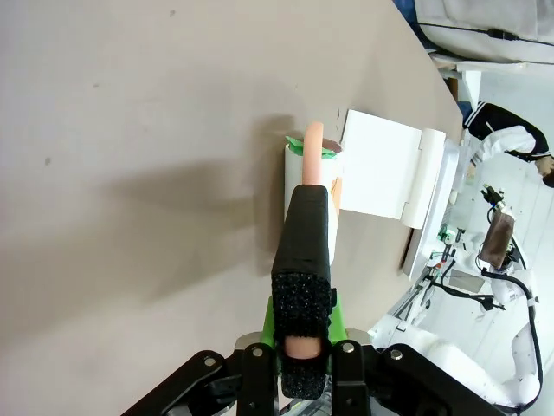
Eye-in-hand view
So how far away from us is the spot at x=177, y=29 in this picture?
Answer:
Around 144 mm
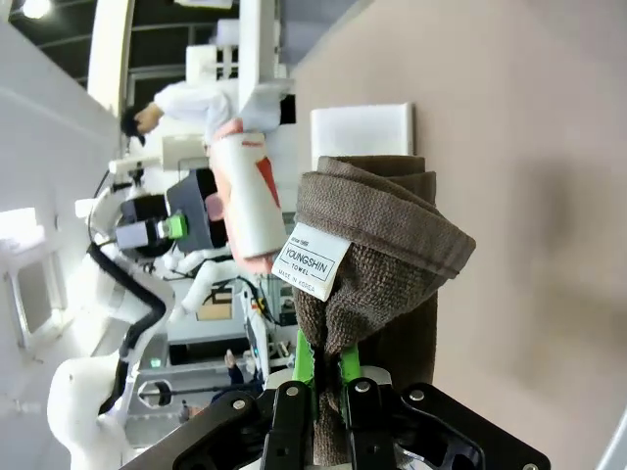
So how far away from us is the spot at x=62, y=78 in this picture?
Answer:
Around 2703 mm
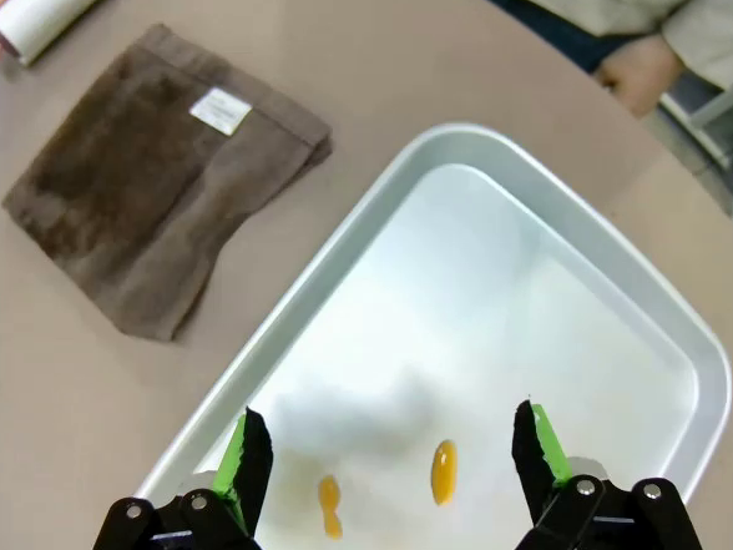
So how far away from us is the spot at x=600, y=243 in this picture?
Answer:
Around 267 mm
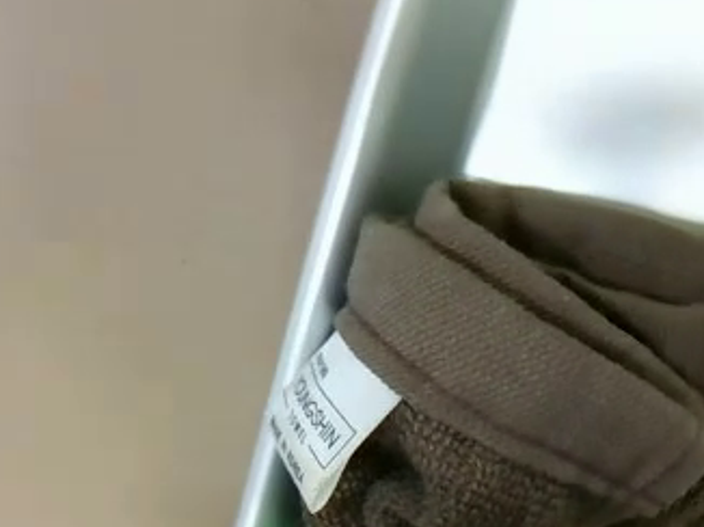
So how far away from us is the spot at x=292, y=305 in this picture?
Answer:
Around 166 mm
